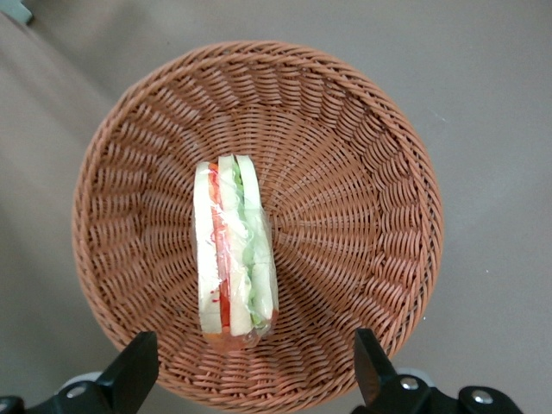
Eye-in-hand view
Q1. The basket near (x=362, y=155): how far above or below the gripper axis, as the wrist camera sees it in millimetres?
A1. 79 up

Q2. right of the claw: the basket? Write 1 for yes and 0 for no.
A2. 1

Q3. What's the depth of the basket in this frame in millimetres? Just the number.
A3. 295

